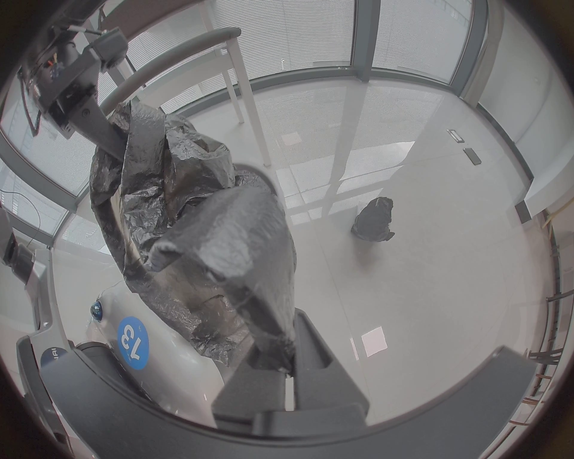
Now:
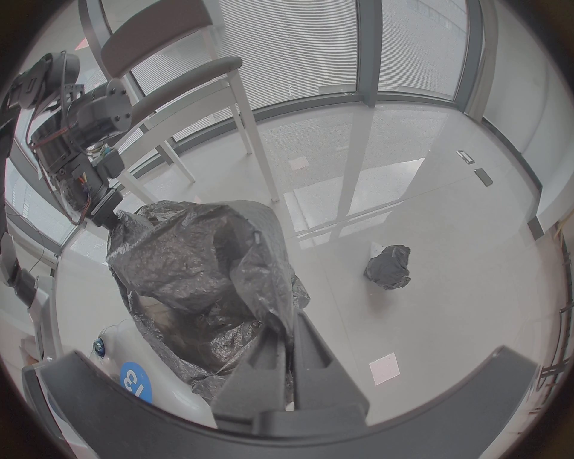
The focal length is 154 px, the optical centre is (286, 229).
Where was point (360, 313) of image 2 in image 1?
[347, 266]
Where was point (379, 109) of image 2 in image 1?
[373, 84]
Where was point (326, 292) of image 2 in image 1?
[316, 246]
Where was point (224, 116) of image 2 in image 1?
[217, 88]
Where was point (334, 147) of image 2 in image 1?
[326, 118]
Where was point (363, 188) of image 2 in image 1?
[352, 155]
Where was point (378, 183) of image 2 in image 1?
[367, 151]
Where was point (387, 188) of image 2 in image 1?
[375, 156]
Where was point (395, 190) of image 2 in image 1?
[383, 158]
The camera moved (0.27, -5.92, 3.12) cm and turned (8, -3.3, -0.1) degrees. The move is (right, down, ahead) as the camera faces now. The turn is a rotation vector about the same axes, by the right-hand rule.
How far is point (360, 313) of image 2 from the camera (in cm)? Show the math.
Same point in image 1: (347, 266)
Lens distortion: too large to triangulate
Estimated depth ≈ 35.0 cm
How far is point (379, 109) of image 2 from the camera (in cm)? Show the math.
Same point in image 1: (373, 84)
Lens distortion: too large to triangulate
Estimated depth ≈ 83.0 cm
